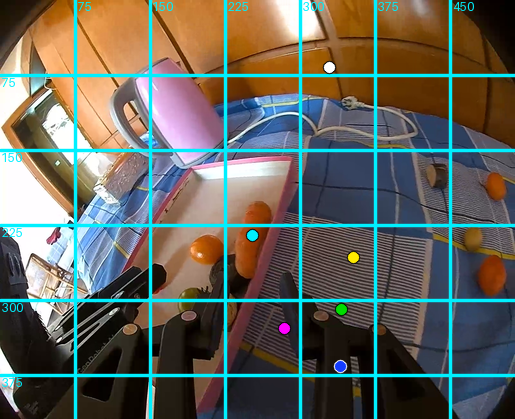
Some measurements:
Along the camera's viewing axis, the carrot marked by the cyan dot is 18.4 cm out.
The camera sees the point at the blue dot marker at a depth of 4.8 cm.
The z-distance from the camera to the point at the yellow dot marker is 17.1 cm.
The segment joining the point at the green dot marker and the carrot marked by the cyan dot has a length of 10.4 cm.
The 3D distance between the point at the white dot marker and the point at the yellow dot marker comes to 39.2 cm.
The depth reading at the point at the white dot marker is 30.0 cm.
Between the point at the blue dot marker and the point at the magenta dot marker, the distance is 11.3 cm.
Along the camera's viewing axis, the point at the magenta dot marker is 15.2 cm out.
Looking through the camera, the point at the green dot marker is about 14.5 cm away.
